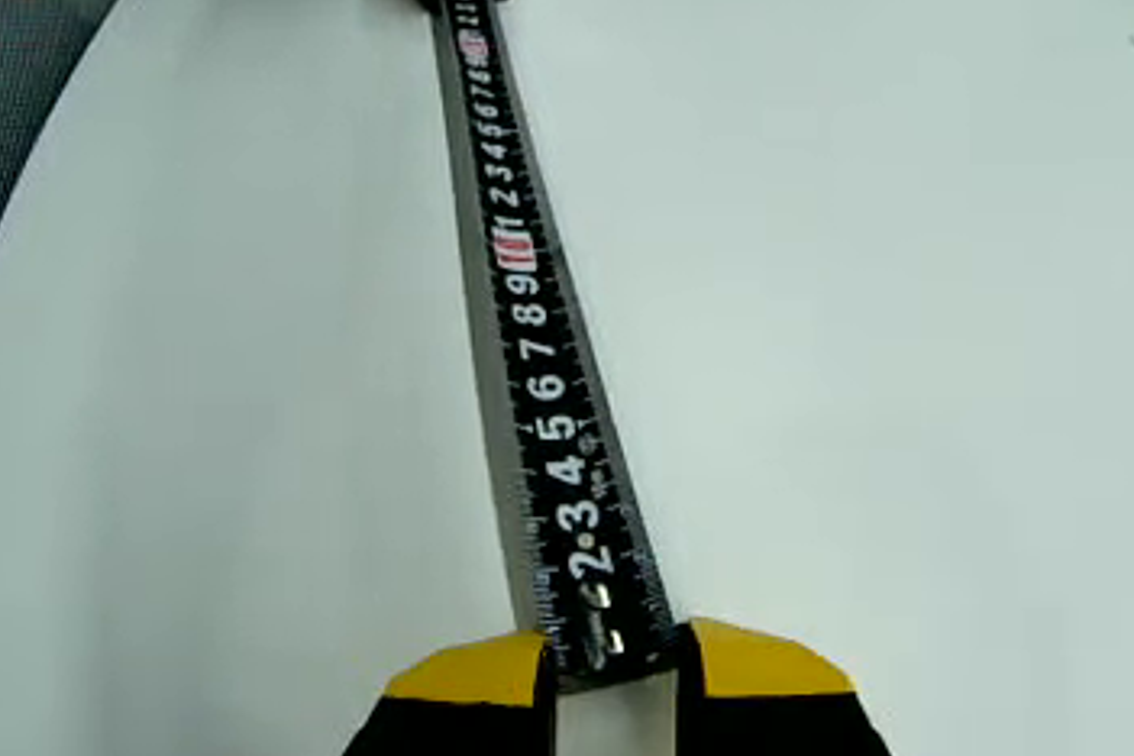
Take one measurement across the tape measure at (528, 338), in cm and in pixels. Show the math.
True span: about 2.6 cm
Endpoints: (475, 354), (581, 323)
Span in the image = sqrt((581 - 475)^2 + (354 - 323)^2) = 110 px
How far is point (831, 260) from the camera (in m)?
0.182
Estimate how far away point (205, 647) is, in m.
0.116
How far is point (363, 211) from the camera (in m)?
0.191
